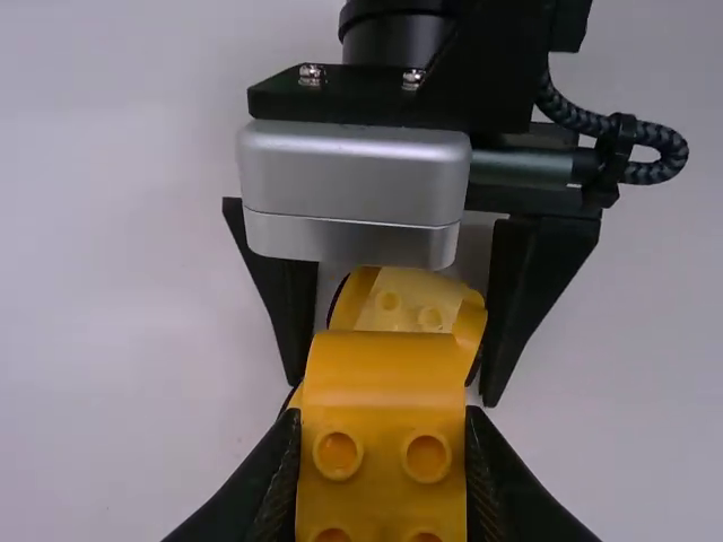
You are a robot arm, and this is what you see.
The depth of point (250, 156) is 9.7 cm.
The z-distance from the camera to point (532, 155) is 11.6 cm.
Going straight from point (638, 246) to point (254, 215) covers 18.0 cm.
From the viewpoint of this photo, point (254, 215) is 10.4 cm away.
In this image, the depth of point (268, 473) is roughly 6.7 cm.
